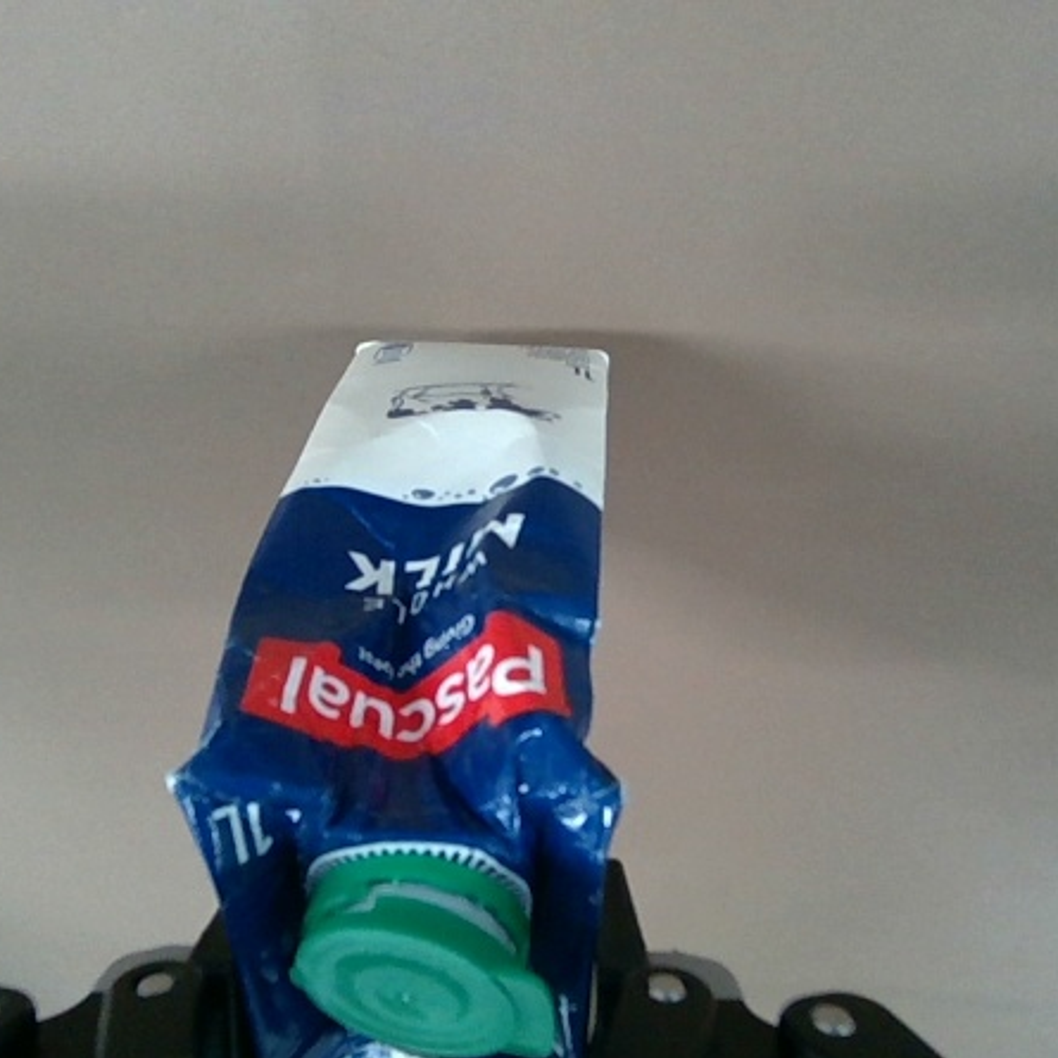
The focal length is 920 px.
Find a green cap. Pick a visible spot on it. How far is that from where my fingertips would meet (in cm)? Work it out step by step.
Where the fingertips would meet: pixel (441, 909), depth ≈ 16.4 cm
Green cap: pixel (414, 940), depth ≈ 11.5 cm
Ahead = object depth − fingertip depth = 11.5 − 16.4 = -4.9 cm
Right of the fingertips ≈ 0.0 cm
Down from the fingertips ≈ -1.4 cm
Total distance = √(ahead² + right² + down²) = √((-4.9)² + 0.0² + (-1.4)²) = 5.1 cm
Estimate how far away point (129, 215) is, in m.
0.333
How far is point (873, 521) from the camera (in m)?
0.340
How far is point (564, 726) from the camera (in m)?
0.130
